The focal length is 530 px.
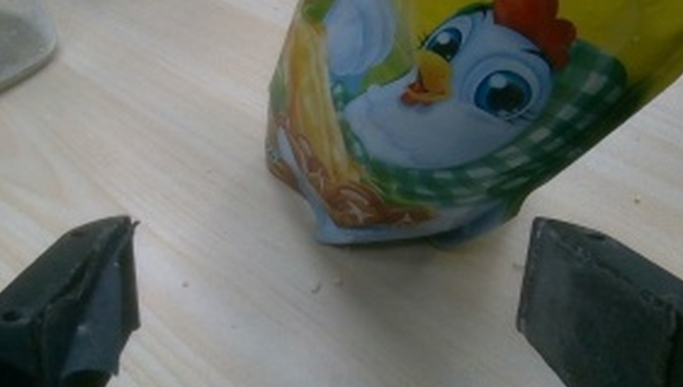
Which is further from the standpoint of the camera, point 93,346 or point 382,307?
point 382,307

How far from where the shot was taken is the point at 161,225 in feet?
0.551

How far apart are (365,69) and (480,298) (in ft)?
0.254

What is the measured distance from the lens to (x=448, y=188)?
0.129 m

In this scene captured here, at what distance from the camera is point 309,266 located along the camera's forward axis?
0.531ft

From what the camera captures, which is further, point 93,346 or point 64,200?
point 64,200

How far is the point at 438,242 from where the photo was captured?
167 millimetres

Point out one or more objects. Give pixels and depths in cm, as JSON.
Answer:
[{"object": "pouch", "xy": [494, 64], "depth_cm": 10.3}]

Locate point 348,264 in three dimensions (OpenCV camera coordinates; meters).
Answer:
(0.002, 0.022, 0.164)

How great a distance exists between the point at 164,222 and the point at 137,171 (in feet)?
0.087

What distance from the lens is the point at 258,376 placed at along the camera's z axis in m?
0.139

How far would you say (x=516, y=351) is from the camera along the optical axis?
150 mm

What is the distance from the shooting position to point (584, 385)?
8.5cm

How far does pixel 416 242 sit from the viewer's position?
6.71 inches

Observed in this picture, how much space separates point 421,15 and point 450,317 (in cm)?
8.7

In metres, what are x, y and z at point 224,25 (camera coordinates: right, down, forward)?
(-0.055, -0.078, 0.245)

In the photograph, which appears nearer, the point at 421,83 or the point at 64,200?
the point at 421,83

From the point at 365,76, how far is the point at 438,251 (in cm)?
6.8
